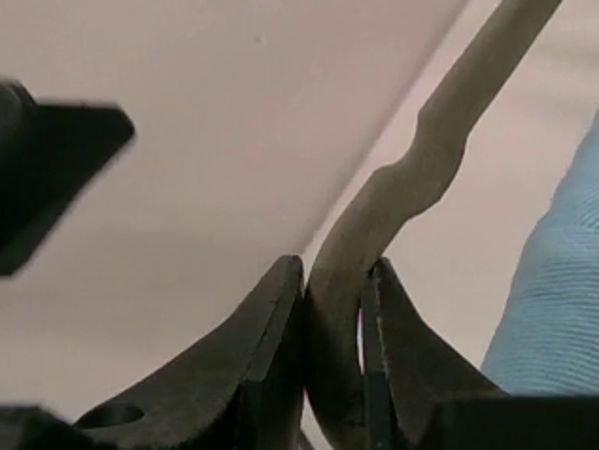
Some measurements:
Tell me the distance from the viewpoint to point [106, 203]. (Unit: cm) 76.6 cm or so.
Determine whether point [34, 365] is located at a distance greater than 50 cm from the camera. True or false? True.
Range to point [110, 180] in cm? About 76.1 cm from the camera.
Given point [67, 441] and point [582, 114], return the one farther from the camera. Point [582, 114] is deeper.
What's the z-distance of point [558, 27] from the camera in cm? Close to 65.4 cm.
